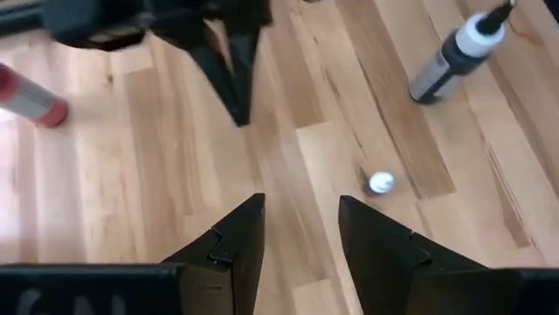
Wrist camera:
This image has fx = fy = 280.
Query: to reach the small bottle @ (x=381, y=182) do the jaws go right? Return a boolean.
Result: true
Query: How far must you still advance to be level with the small bottle @ (x=381, y=182)?
Result: 11.1 cm
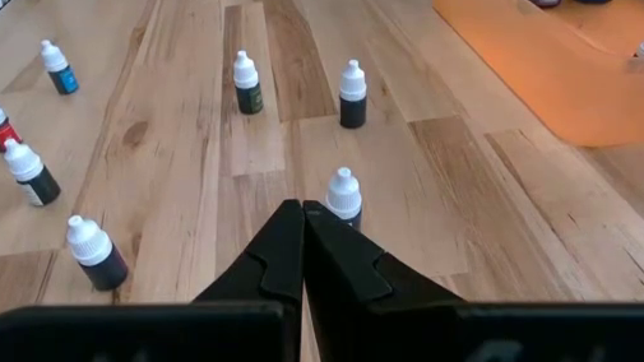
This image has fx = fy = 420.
Query: to reach the orange tray @ (x=541, y=29) do the jaws go right? Return a boolean.
Result: true
Query: How far must you still advance to be level with the orange tray @ (x=541, y=29)?
Result: 16.4 cm
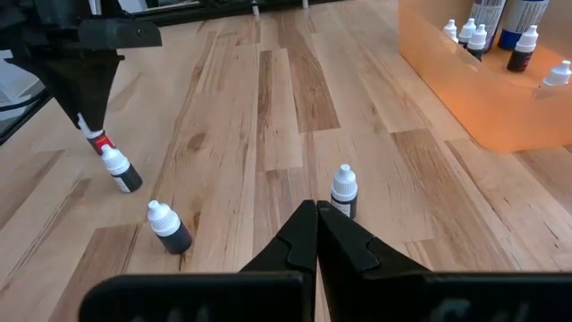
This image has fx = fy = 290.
Query: to reach the white-capped bottle @ (x=344, y=190) do the jaws go right? Return a boolean.
Result: true
Query: How far must you still advance to be level with the white-capped bottle @ (x=344, y=190)?
Result: 8.0 cm
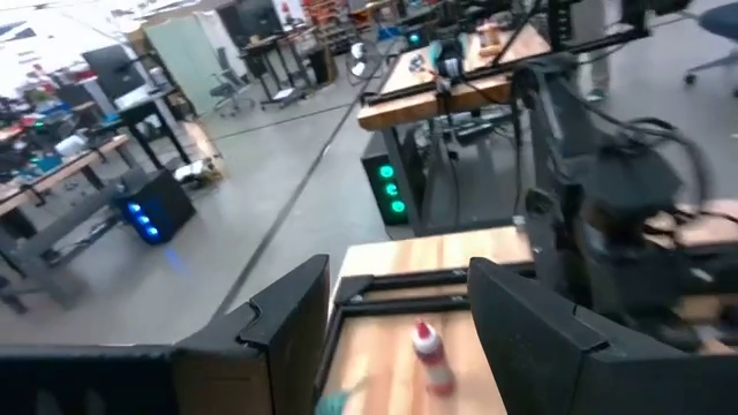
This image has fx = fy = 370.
Query: to reach the pink bottle @ (x=429, y=353) do the jaws go right? Return a boolean.
Result: true
Query: How far must you still advance to be level with the pink bottle @ (x=429, y=353)?
Result: 25.5 cm
